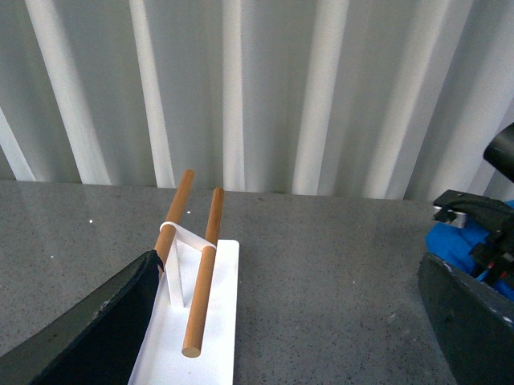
the blue towel seen at (450, 242) horizontal side vs hand = Right
the blue towel seen at (450, 242) ahead of fingertips along the approach axis = 24 centimetres
